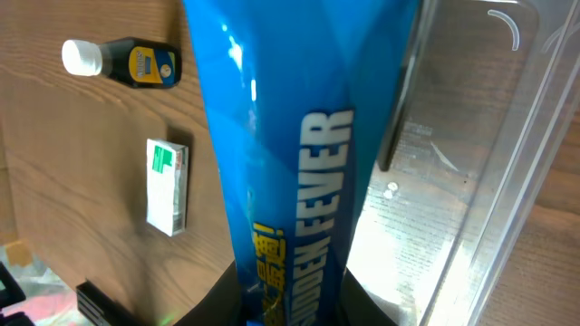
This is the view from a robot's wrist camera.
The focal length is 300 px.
The surface at (534, 297) to the surface at (497, 44), how far, in cm? Leave out the unit.
18.0
The surface at (447, 122) to the surface at (141, 258), how far, in cm? Leave out the unit.
47.6
The surface at (154, 35) to the surface at (474, 17), how far, in cm? Leave out the unit.
34.0
What's the camera depth reading for the surface at (534, 297), in cm? Leave out the unit.
20.9
Please identify which of the surface at (497, 44) and the surface at (122, 19) is nearest the camera.
surface at (497, 44)
quick q: the surface at (141, 258) under 60 centimeters from the cam? Yes or no?
Yes
